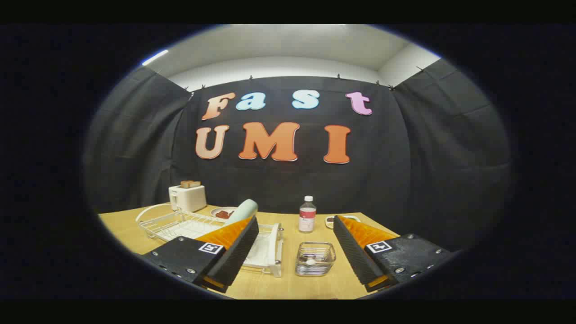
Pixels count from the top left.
Can you tell how far the spot at pixel <291, 118> is from the camera in mm? No need to be exact.
about 801 millimeters
Can you tell how far the spot at pixel <185, 174> is from the camera in mm? No need to be exact.
about 818 millimeters
Can you tell how far the spot at pixel <311, 275> is from the camera in mm? No need to be exact.
about 238 millimeters
Can you tell how far the spot at pixel <176, 112> is from the camera in mm? No need to be exact.
about 781 millimeters
Can you tell how far the spot at pixel <203, 204> is from the camera in mm? No need to be exact.
about 702 millimeters
Can you tell how far the spot at pixel <203, 158> is from the camera in mm? No need to be exact.
about 825 millimeters
Please report the distance between the lens and the spot at pixel <284, 267>. Report lengths in mm. No need to be exact.
about 287 millimeters
